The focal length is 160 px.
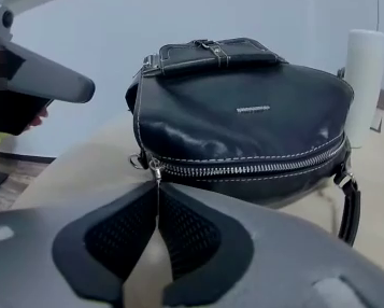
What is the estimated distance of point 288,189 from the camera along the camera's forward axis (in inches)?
5.34

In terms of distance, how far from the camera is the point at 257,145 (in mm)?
127

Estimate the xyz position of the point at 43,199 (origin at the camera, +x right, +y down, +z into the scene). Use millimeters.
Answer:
(-175, 70, 154)

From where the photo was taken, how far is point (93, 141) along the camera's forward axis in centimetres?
26.3

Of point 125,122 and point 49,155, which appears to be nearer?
point 125,122

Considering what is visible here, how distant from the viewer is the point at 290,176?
125 mm

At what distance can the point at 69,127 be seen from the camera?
97.2cm

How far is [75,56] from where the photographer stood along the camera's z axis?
0.685 m

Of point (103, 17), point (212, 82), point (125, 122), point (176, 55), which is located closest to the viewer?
point (212, 82)

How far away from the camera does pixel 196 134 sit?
0.120 metres

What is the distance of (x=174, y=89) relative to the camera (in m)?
0.177

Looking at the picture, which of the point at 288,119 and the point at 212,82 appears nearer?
the point at 288,119

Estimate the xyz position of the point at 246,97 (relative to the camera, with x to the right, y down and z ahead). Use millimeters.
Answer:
(62, -60, 174)

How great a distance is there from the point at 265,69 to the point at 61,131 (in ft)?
4.367

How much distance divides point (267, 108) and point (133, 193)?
0.147 m

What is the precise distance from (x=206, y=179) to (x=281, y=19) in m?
1.181

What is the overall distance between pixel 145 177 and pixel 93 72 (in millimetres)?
923
